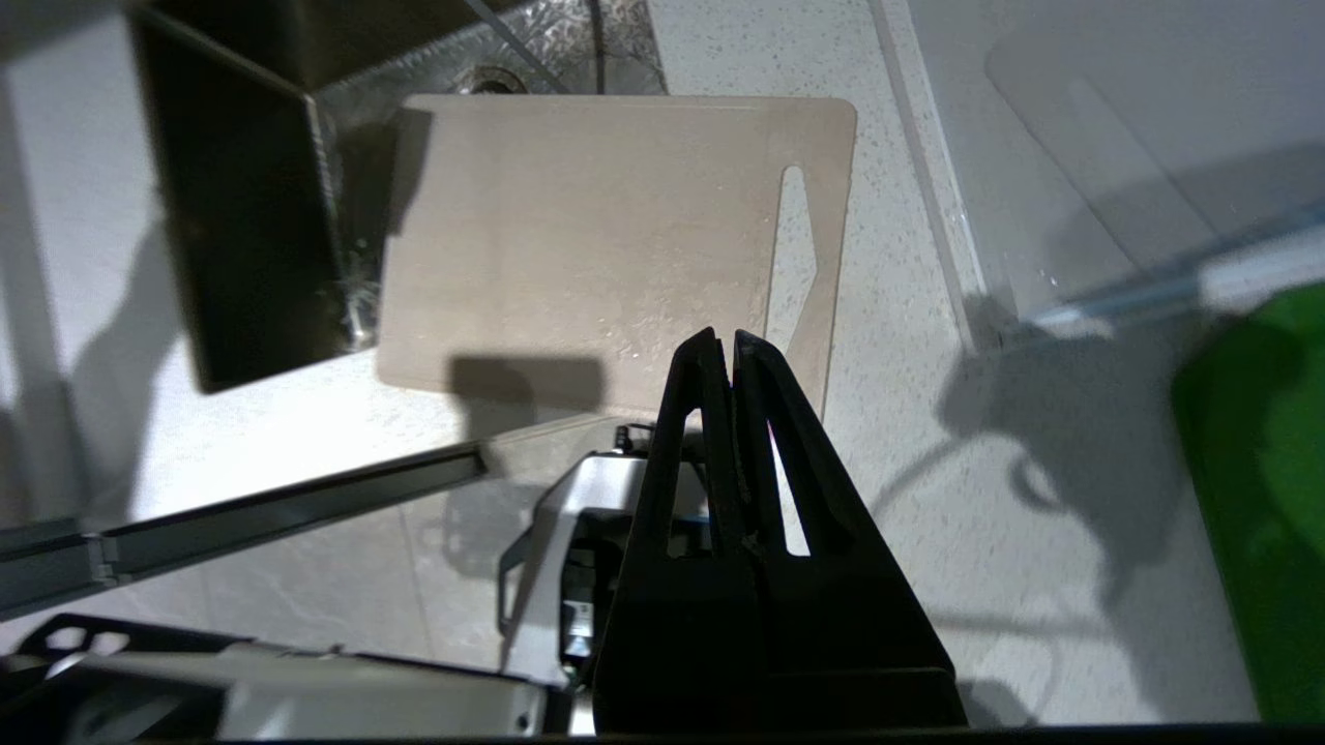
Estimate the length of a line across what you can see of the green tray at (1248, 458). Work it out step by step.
Real size ≈ 22.7 cm
Edge pixels: (1248, 317), (1248, 674)
Size in the image = 674 − 317 = 357 px
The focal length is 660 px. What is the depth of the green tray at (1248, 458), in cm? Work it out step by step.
Depth = focal length × real size ÷ size in the image = 660 × 22.7 ÷ 357 = 42.0 cm
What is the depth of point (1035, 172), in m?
0.433
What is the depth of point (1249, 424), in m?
0.410
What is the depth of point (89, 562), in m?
0.715
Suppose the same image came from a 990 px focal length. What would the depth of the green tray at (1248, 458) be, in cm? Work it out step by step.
Depth = focal length × real size ÷ size in the image = 990 × 22.7 ÷ 357 = 62.9 cm
